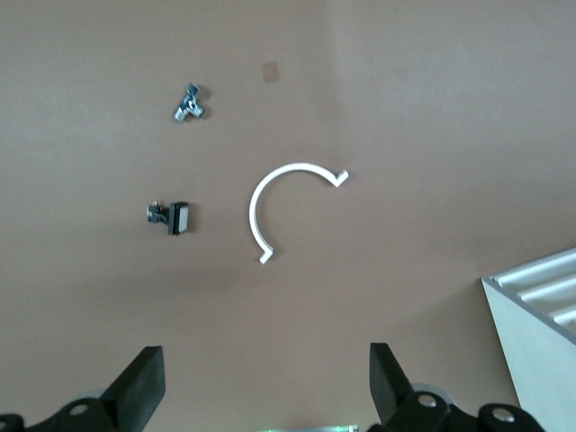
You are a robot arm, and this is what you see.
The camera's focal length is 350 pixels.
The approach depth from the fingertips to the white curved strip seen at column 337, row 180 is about 0.391 metres.
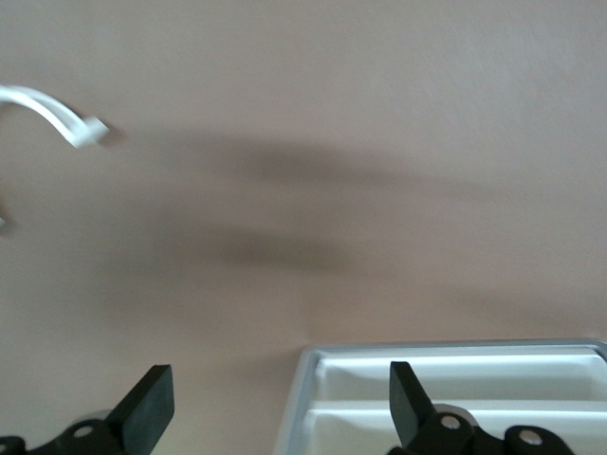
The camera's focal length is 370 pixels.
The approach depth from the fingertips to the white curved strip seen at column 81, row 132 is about 0.185 metres.
